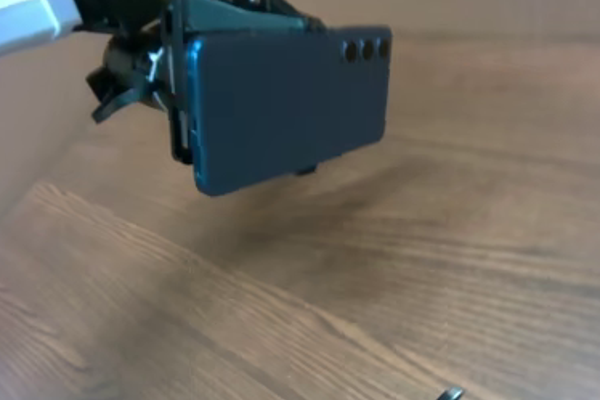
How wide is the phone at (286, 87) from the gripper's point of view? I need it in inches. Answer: 2.9
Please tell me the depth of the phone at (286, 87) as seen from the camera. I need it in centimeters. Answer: 27.5
